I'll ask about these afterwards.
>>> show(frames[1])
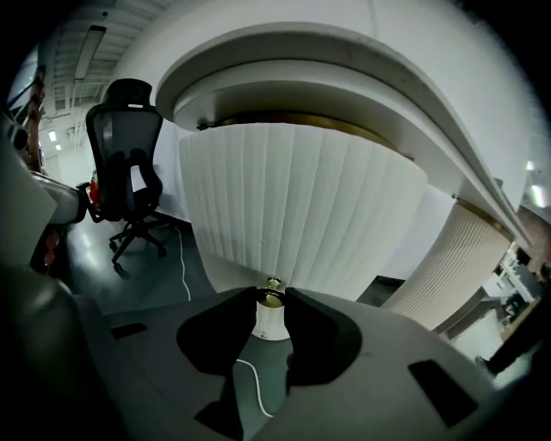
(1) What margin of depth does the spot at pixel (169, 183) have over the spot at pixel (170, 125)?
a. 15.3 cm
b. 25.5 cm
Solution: b.
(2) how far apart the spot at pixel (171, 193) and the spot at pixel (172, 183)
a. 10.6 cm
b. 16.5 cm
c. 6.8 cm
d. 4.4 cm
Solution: a.
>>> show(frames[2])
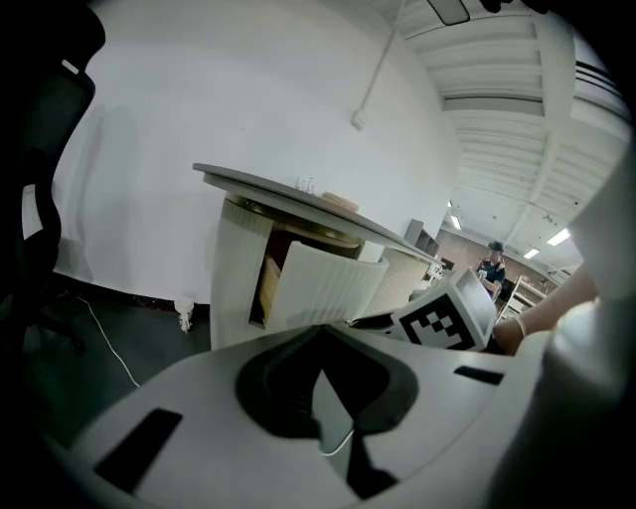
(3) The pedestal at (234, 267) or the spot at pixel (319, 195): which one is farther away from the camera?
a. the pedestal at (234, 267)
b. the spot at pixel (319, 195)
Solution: b.
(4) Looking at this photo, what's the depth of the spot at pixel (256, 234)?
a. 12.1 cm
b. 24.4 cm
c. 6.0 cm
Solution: b.
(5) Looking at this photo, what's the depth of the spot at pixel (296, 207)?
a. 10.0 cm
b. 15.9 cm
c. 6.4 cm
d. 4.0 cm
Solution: b.
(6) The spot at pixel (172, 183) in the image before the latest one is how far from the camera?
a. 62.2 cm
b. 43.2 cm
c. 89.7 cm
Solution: c.
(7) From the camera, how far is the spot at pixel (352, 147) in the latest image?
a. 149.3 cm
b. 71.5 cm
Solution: b.
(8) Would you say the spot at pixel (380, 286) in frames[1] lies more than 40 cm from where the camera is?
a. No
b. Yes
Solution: b.
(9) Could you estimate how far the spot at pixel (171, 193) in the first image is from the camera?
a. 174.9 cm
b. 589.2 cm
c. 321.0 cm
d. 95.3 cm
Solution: d.
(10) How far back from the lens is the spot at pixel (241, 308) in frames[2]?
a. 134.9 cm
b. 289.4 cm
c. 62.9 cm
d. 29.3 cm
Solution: d.
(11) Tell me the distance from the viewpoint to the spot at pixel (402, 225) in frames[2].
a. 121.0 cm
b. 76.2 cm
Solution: a.
